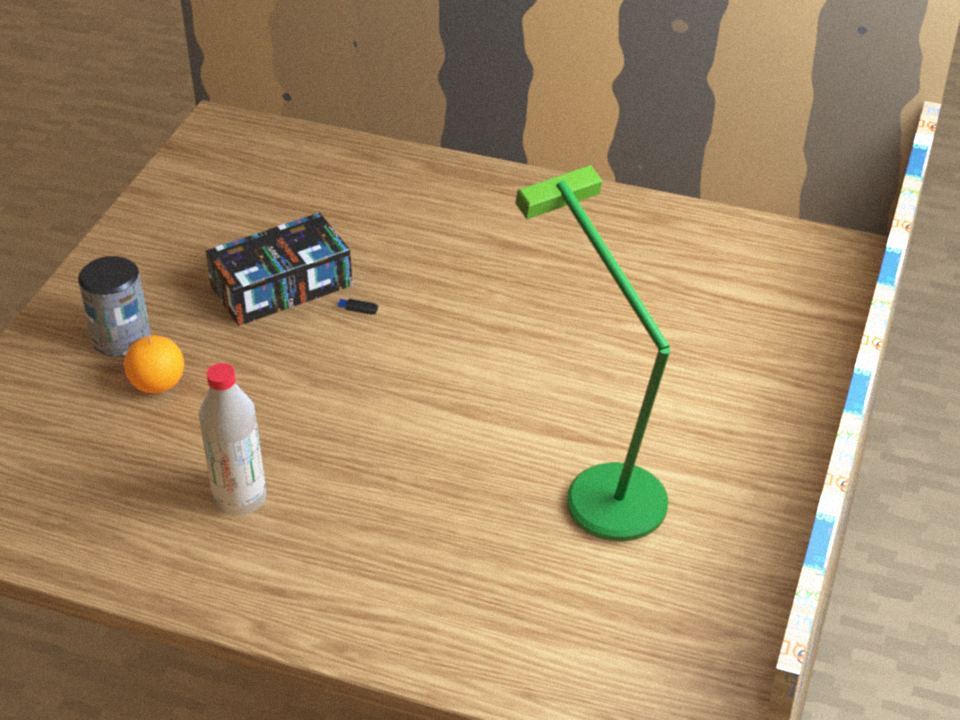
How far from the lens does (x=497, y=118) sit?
2.297 m

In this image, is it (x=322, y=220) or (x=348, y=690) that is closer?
(x=348, y=690)

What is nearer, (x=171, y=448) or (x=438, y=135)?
(x=171, y=448)

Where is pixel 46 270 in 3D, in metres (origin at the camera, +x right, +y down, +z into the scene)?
(-0.857, -0.177, 3.182)

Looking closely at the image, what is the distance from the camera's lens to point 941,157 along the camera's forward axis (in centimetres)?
344.9

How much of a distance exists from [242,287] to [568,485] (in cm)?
49.8

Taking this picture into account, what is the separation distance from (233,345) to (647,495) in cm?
57.5

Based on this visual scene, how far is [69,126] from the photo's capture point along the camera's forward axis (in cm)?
355.2

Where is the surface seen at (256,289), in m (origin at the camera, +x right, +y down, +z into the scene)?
(-0.285, -0.090, 2.051)

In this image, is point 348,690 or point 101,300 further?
point 101,300

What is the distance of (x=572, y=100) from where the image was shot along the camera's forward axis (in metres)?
2.234

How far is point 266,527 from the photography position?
181.9cm

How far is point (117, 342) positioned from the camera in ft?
6.598

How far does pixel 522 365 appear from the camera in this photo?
6.615 ft

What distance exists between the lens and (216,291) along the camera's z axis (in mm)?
2112

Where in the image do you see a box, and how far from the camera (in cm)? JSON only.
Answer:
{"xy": [279, 268], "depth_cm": 206.1}

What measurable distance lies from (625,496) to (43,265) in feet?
5.728

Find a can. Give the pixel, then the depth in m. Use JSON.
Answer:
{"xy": [113, 304], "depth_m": 1.970}

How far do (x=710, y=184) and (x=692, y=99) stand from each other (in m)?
0.137
